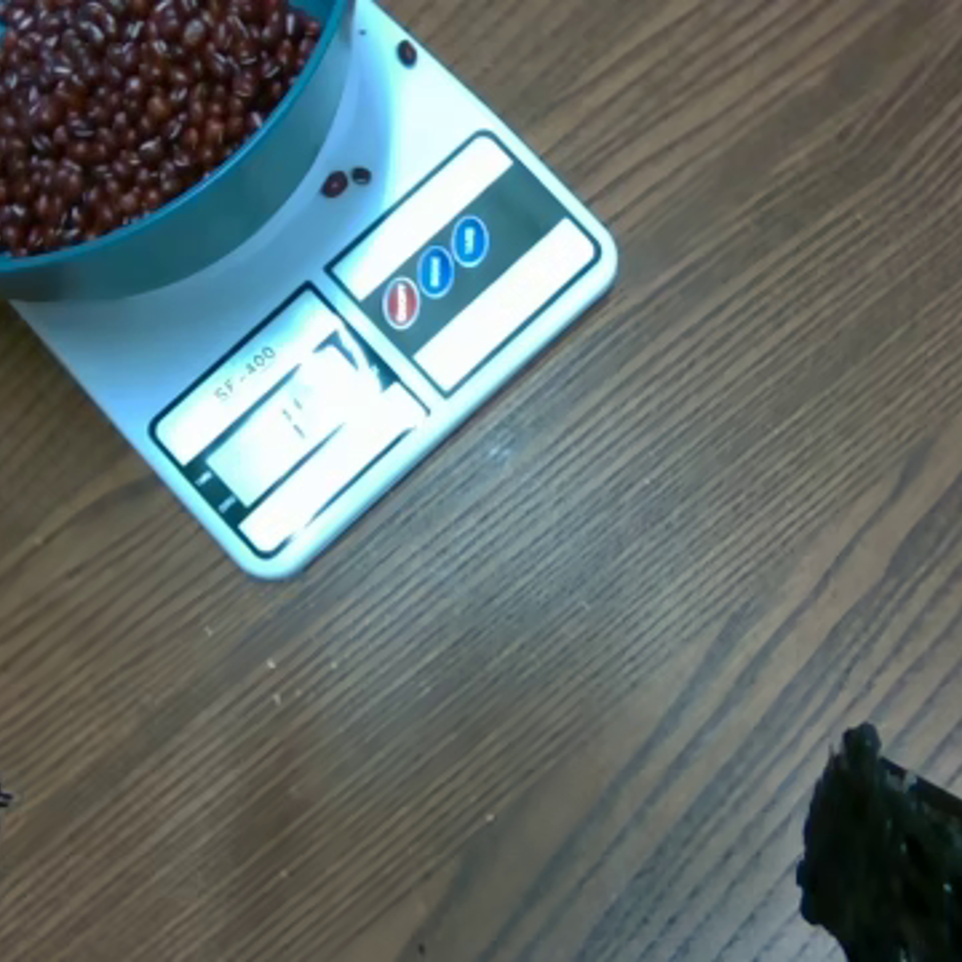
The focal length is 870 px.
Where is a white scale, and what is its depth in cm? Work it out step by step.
Position in the image: (289, 372)
Opposite edges: (140, 454), (508, 128)
Span in the image = √((508 - 140)² + (454 - 128)²) = 492 px
Physical span ≈ 15.2 cm
Distance = focal length × physical span / span in the image = 870 × 15.2 / 492 = 26.9 cm
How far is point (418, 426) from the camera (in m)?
0.263
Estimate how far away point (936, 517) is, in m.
0.259
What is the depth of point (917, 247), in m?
0.274
